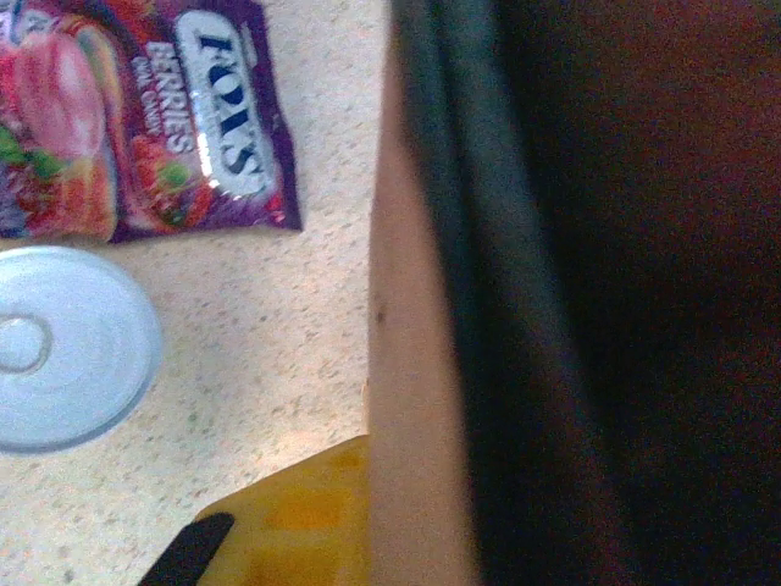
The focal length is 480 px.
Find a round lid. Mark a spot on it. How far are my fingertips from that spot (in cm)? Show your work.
Where the fingertips would meet: at (396, 467), depth ≈ 9.3 cm
Round lid: at (79, 326), depth ≈ 17.6 cm
Forward = object depth - fingertip depth = 17.6 - 9.3 = 8.3 cm
Right of the fingertips ≈ -11.8 cm
Down from the fingertips ≈ -2.1 cm
Distance = √(forward² + right² + down²) = √(8.3² + (-11.8)² + (-2.1)²) = 14.6 cm
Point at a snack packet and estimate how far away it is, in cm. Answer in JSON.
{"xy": [144, 128], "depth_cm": 21.7}
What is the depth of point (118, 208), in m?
0.217
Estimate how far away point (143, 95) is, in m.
0.215
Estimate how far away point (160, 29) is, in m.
0.224
